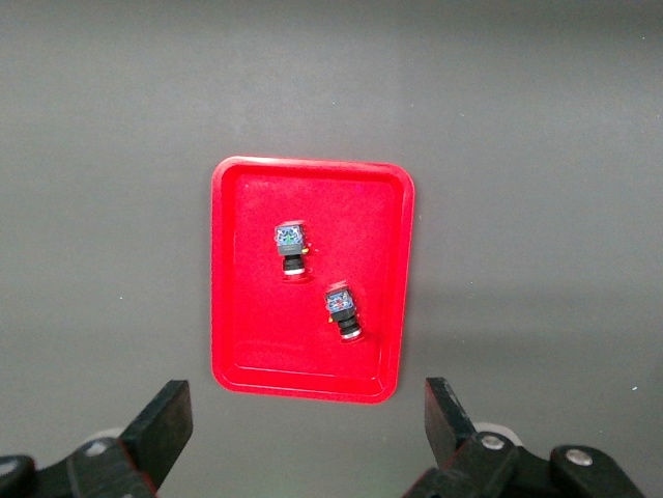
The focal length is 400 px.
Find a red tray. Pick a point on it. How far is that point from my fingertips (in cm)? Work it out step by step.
Where the fingertips would meet: pixel (309, 405), depth ≈ 16.4 cm
Red tray: pixel (277, 344), depth ≈ 59.2 cm
Forward = object depth − fingertip depth = 59.2 − 16.4 = 42.8 cm
Right of the fingertips ≈ -7.5 cm
Down from the fingertips ≈ 7.2 cm
Straight-line distance = √(forward² + right² + down²) = √(42.8² + (-7.5)² + 7.2²) = 44.0 cm
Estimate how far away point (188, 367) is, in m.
0.61
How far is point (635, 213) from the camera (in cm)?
52.3
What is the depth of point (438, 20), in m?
0.50
